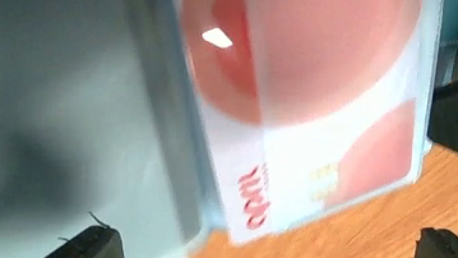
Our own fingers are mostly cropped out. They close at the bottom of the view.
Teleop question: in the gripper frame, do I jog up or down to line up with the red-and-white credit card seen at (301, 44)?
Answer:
Up.
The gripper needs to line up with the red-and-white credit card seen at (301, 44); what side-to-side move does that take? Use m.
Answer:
Right by 0.006 m.
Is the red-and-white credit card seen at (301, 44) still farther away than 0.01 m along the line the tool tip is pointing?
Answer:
Yes.
